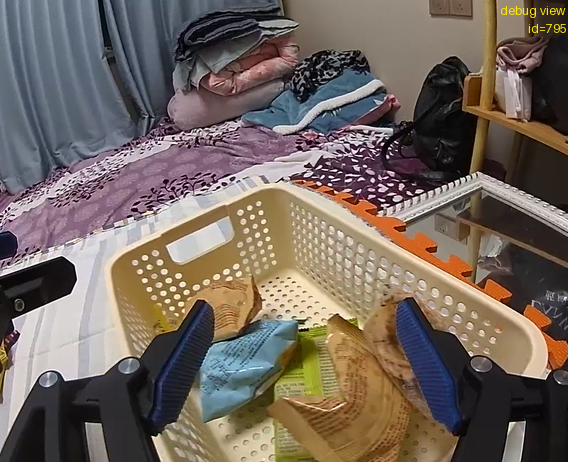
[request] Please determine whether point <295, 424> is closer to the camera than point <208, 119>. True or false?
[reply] true
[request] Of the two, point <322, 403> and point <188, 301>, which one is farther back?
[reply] point <188, 301>
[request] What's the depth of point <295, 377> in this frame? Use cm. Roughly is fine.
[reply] 20 cm
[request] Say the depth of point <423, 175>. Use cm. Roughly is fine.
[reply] 67 cm
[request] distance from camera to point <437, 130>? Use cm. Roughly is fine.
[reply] 67 cm
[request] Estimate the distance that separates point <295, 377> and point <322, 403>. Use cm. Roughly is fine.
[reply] 7 cm
